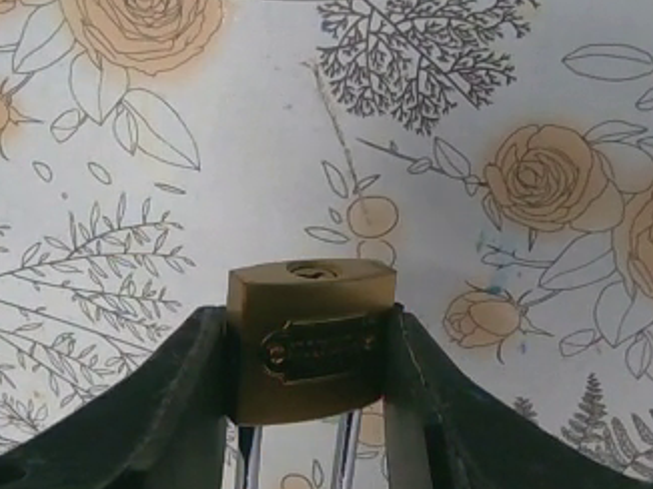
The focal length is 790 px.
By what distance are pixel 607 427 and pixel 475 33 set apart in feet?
0.356

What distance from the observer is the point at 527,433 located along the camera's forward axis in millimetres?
83

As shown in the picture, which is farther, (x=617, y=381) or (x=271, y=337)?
(x=617, y=381)

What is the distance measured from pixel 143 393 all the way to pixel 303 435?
128 millimetres

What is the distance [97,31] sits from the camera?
0.190 m

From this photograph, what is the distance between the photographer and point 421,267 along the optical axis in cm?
20.0

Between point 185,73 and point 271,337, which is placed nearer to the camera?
point 271,337

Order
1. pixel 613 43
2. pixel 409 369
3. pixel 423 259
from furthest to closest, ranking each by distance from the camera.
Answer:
1. pixel 423 259
2. pixel 613 43
3. pixel 409 369

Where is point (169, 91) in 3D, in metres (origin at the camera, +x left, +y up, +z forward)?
(0.039, 0.038, 0.193)

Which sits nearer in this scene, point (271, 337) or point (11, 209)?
point (271, 337)

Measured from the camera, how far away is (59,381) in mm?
224

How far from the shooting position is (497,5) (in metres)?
0.178

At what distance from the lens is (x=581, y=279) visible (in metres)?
0.197

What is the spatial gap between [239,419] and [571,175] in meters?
0.125

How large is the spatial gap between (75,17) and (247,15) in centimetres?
4.3

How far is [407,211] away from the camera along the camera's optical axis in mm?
196

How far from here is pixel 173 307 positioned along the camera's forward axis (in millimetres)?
212

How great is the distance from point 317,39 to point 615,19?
0.068 meters

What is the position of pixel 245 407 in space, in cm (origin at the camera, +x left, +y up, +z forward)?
(1.0, -2.0, 9.5)

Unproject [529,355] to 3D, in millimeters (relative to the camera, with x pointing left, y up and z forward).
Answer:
(-53, -29, 205)

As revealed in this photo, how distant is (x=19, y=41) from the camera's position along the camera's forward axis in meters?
0.193

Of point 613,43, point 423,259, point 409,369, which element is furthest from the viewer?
point 423,259

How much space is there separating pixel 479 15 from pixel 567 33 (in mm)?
20
